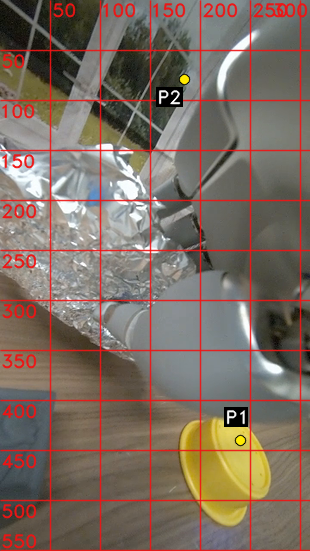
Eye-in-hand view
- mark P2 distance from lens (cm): 43.1
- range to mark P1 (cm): 21.6
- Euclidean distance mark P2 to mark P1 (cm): 66.7
